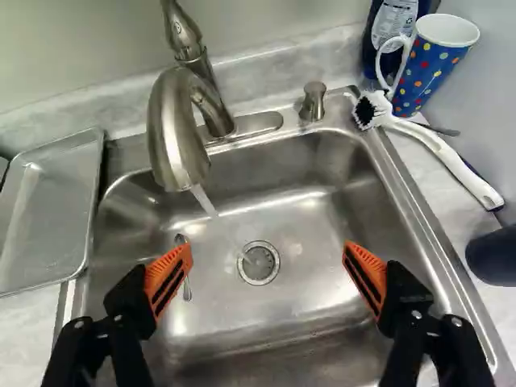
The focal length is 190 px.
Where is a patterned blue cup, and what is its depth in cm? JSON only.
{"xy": [443, 39], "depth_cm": 25.9}
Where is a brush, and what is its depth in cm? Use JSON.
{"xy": [373, 108], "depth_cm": 33.2}
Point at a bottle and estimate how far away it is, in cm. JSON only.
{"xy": [393, 18], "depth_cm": 29.6}
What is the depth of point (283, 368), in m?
0.321
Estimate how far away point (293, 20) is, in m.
0.342
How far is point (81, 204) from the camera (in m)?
0.391
